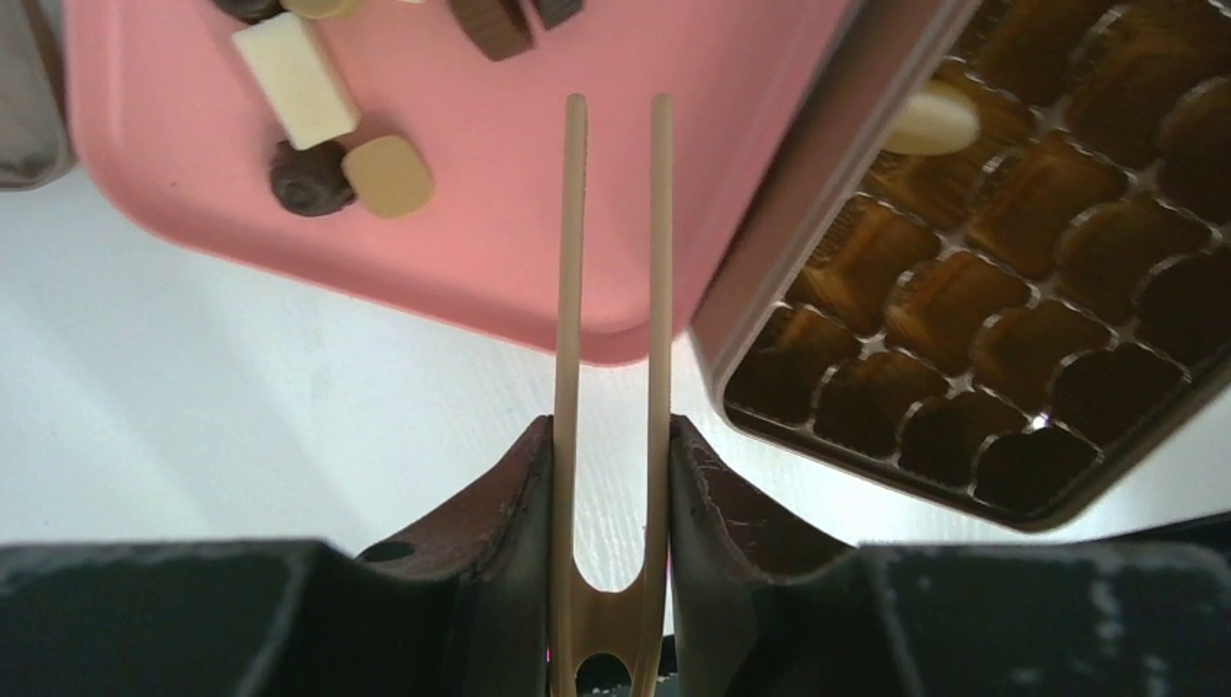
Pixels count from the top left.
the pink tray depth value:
212 mm
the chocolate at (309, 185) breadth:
23 mm
